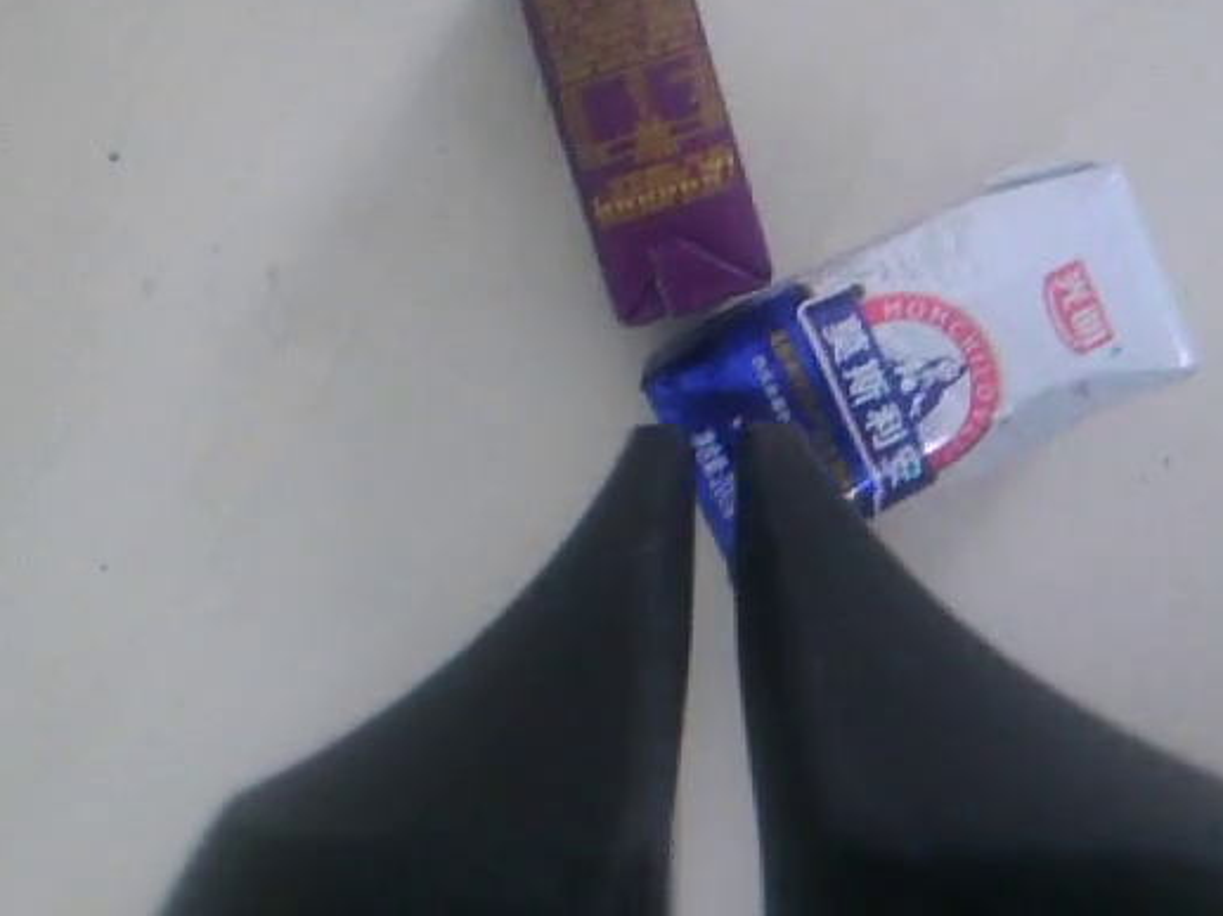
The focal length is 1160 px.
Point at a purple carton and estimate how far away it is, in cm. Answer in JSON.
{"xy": [630, 88], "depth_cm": 21.2}
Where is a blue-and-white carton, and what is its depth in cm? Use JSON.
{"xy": [926, 360], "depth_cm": 22.0}
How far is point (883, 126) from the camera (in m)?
0.264
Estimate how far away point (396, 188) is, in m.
0.264
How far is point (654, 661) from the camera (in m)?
0.082
